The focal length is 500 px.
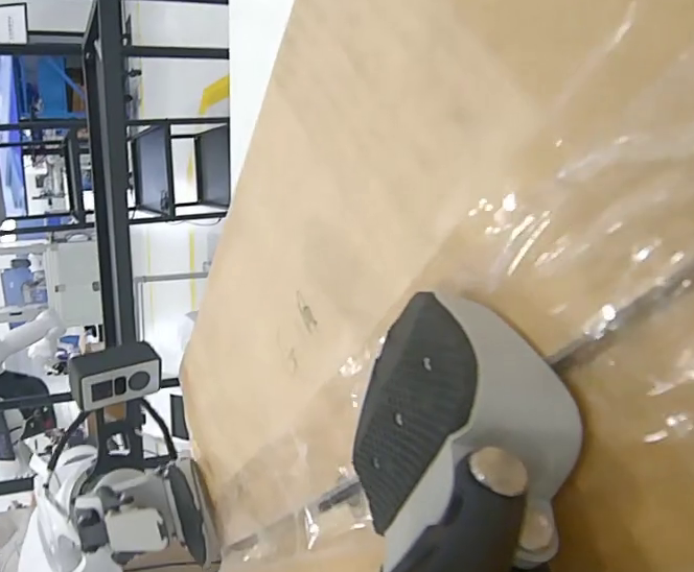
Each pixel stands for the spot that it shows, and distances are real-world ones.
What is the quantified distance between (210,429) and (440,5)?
0.244 metres

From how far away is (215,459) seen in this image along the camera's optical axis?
10.90 inches

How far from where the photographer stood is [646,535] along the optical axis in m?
0.091

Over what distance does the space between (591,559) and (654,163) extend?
0.066m

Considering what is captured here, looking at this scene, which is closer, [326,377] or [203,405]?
[326,377]

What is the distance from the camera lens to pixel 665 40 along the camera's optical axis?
8.0cm

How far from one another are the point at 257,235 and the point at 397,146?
3.51 inches

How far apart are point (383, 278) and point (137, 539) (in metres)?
0.227

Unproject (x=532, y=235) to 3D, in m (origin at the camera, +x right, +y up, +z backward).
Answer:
(0.032, 0.008, -0.102)

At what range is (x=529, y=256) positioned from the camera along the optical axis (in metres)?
0.103

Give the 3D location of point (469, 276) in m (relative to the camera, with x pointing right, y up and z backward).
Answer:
(0.024, 0.001, -0.114)

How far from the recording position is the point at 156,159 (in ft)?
5.219

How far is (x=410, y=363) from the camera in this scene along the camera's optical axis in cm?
9.8

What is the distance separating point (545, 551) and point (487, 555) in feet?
0.058

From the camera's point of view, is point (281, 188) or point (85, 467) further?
point (85, 467)

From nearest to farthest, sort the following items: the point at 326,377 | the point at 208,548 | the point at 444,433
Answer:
the point at 444,433 < the point at 326,377 < the point at 208,548

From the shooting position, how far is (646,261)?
87mm

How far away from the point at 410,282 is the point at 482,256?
0.073 feet

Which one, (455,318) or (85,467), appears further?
(85,467)

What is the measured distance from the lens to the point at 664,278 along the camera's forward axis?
8.5cm

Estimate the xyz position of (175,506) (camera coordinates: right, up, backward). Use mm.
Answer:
(-103, -138, -292)

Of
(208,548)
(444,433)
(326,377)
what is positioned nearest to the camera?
(444,433)

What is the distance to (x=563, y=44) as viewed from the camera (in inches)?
3.61
